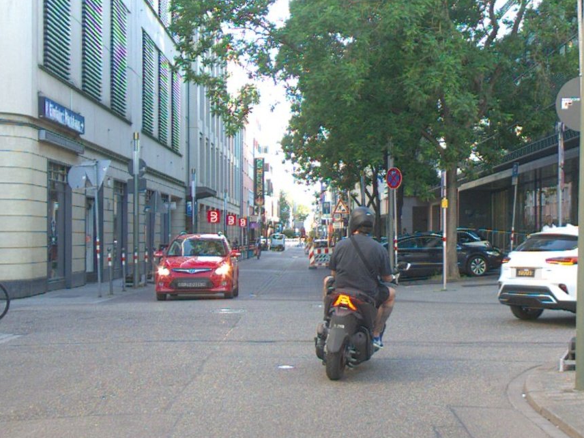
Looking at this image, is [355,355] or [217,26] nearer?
[355,355]

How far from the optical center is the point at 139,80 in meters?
45.1

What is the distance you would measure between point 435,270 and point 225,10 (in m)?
9.50

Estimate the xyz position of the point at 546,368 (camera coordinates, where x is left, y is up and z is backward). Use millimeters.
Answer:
(-2728, -1521, -11689)

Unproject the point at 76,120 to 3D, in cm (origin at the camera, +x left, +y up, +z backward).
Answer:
(621, 273, -3219)

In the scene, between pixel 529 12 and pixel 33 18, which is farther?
pixel 33 18

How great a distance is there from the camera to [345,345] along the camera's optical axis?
1099 cm

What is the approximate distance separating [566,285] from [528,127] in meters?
16.8

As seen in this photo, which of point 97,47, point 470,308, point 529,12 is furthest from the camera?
point 97,47

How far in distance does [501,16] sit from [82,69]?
42.3 ft

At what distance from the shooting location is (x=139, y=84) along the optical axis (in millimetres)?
45250

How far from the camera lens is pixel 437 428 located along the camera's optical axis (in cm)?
855

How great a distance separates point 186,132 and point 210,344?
48449 millimetres

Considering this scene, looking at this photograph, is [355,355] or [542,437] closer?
[542,437]

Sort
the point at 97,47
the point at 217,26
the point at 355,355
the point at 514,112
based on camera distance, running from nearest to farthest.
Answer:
1. the point at 355,355
2. the point at 217,26
3. the point at 514,112
4. the point at 97,47

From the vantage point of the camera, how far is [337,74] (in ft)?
94.2

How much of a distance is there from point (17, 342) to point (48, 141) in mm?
13524

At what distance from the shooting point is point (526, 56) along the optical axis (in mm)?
32617

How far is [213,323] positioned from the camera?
1759 cm

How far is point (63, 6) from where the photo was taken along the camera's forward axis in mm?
31259

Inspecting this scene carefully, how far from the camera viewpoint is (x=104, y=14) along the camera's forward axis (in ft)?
125

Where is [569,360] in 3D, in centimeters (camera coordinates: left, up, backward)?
(-295, -143, -1159)

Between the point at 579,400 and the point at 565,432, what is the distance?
120 centimetres
